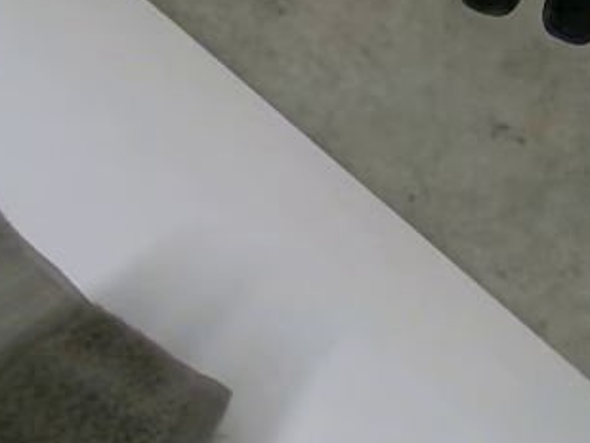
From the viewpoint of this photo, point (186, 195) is 43.5 cm away.
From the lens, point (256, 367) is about 36.0 cm away.
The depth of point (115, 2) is 58.1 cm.
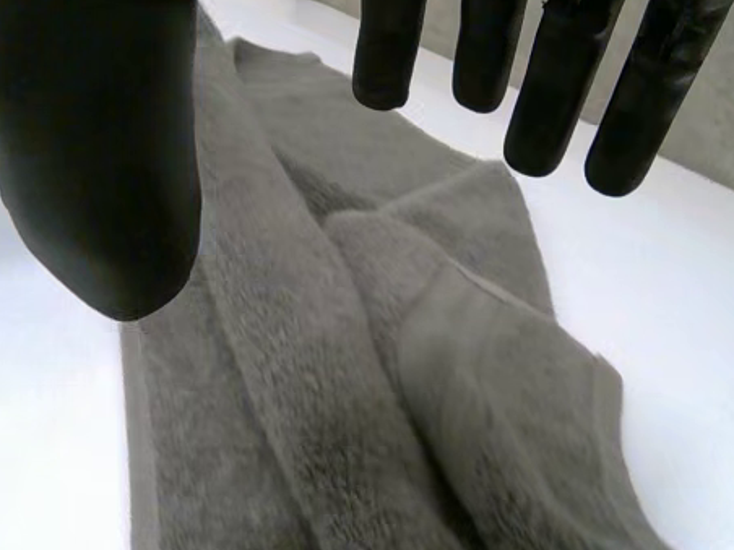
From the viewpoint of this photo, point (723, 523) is 25.8 cm away.
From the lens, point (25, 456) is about 22.2 cm away.
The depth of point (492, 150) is 58.1 cm.
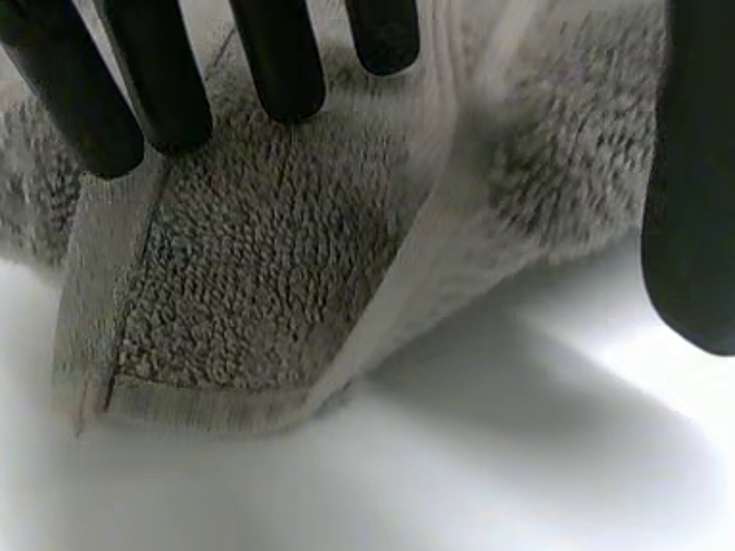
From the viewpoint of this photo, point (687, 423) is 16.4 cm away.
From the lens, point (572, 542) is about 15.3 cm away.
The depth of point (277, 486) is 16.7 cm.
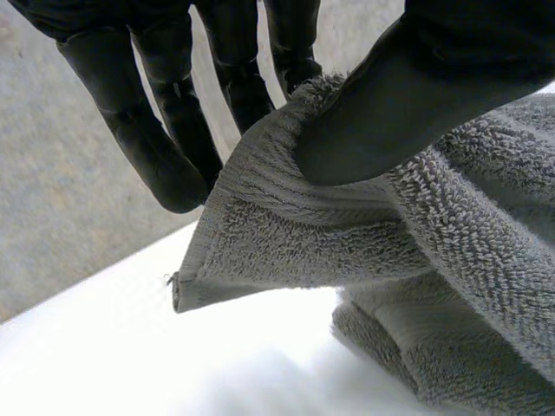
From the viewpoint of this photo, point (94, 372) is 37.0 cm away.
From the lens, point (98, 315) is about 48.3 cm away.
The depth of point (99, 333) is 43.9 cm.
